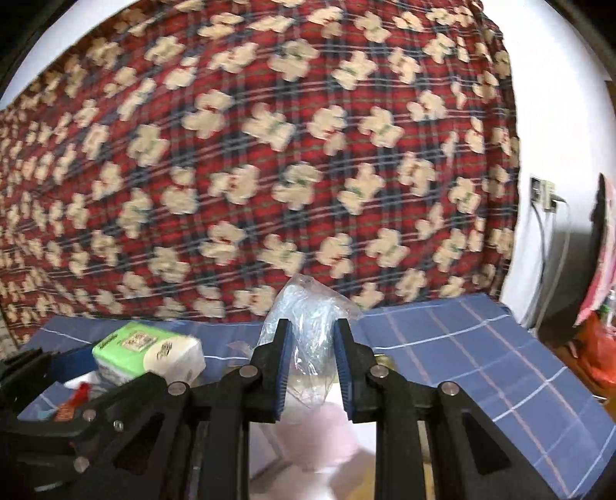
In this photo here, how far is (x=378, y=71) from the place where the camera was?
29.0 cm

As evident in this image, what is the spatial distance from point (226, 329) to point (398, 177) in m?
0.402

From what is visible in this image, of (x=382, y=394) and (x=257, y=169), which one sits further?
(x=257, y=169)

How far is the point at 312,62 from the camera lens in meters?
0.269

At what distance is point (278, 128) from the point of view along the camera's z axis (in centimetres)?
30.9

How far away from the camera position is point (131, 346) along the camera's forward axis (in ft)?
0.352

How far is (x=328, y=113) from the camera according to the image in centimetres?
31.0

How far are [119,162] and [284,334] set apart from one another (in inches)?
15.85

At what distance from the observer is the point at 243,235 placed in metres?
0.364

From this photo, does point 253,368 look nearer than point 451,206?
Yes

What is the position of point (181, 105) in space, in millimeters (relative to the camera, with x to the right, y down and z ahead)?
(-196, -241, 259)

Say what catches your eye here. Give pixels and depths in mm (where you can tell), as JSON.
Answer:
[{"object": "clear plastic bag", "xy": [308, 330]}, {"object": "blue checked bed sheet", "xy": [462, 346], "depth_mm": 314}]

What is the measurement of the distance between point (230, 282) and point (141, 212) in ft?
0.664

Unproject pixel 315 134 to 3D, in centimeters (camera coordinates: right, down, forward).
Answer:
(0.8, -19.8, 32.0)

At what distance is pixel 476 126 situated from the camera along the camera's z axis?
0.336m

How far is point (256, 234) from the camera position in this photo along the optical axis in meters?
0.368

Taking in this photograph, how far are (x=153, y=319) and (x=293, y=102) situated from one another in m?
0.477
